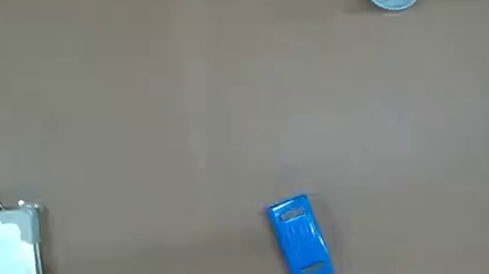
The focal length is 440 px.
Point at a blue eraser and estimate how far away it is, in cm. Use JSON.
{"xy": [291, 218], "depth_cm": 54.0}
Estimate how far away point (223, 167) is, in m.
0.571
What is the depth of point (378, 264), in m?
0.577
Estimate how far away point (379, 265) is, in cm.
57.7
